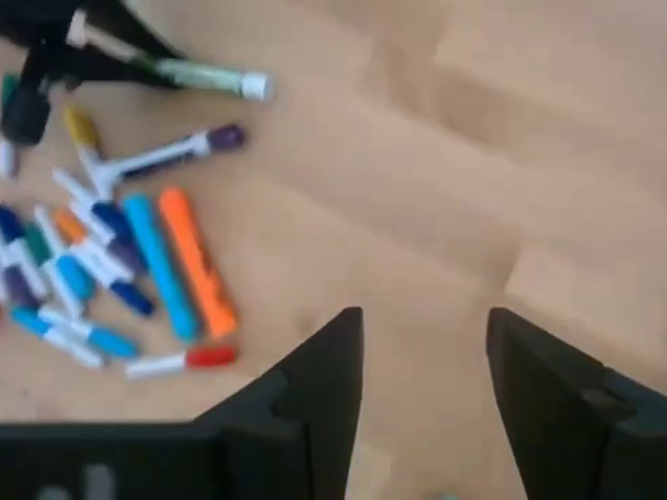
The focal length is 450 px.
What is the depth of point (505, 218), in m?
0.33
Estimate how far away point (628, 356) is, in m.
0.31
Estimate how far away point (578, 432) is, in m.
0.07
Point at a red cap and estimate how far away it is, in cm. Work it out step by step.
Location: (203, 356)
Edge pixels: (186, 358), (236, 354)
Span in pixels = √((236 − 186)² + (358 − 354)²) = 50 px
Actual span ≈ 3.7 cm
Depth = focal length × actual span ÷ span in pixels = 450 × 3.7 ÷ 50 = 33.3 cm
